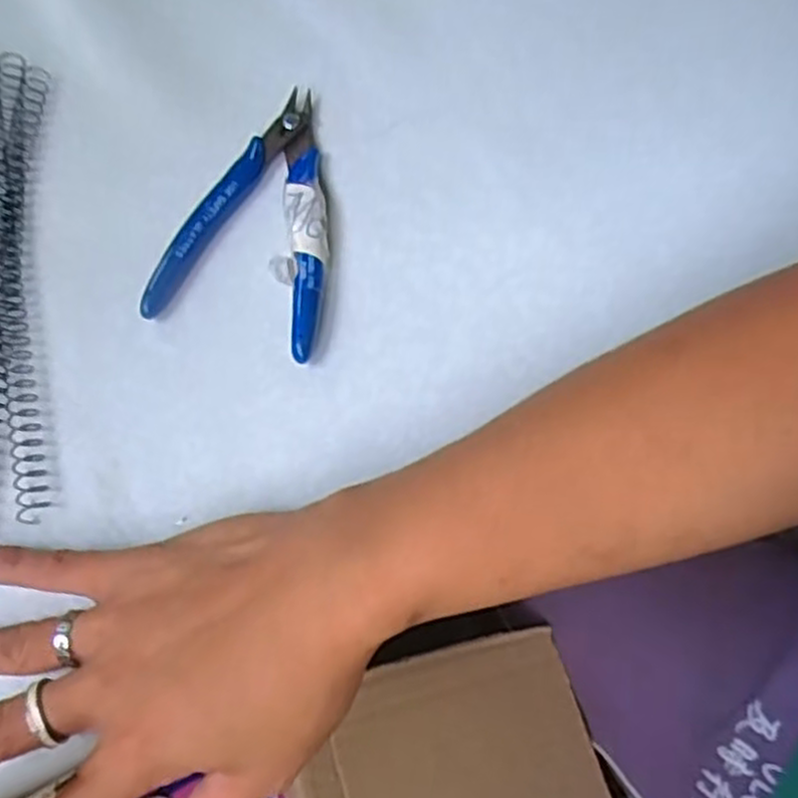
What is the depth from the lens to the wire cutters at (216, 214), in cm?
31.6
